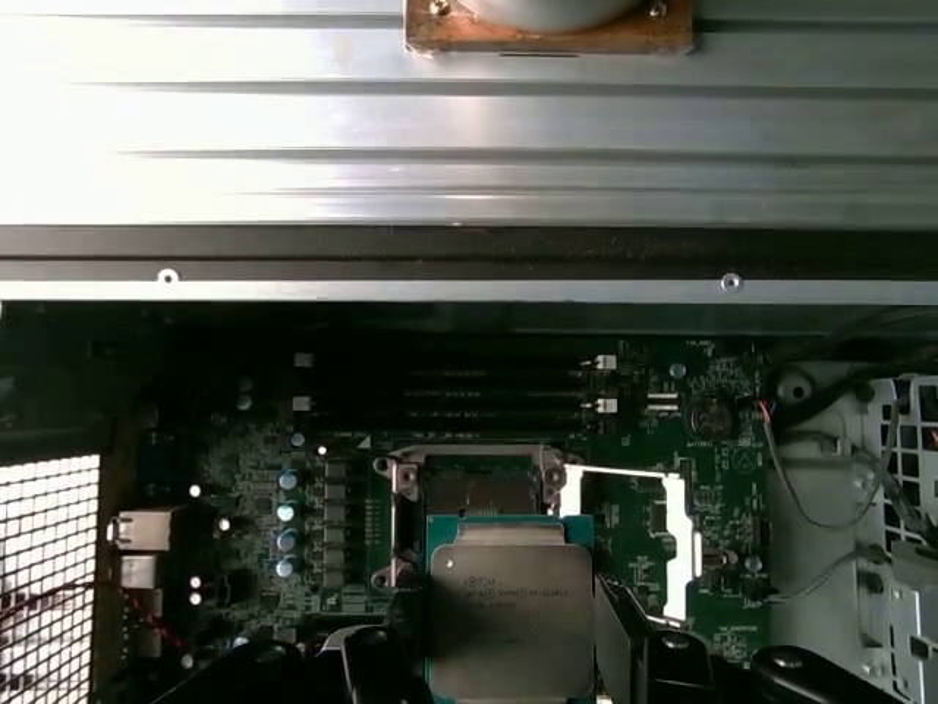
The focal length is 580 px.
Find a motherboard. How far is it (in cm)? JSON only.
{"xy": [317, 451], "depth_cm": 28.3}
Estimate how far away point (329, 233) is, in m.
0.140
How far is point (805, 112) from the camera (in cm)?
32.3
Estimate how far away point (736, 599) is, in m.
0.281
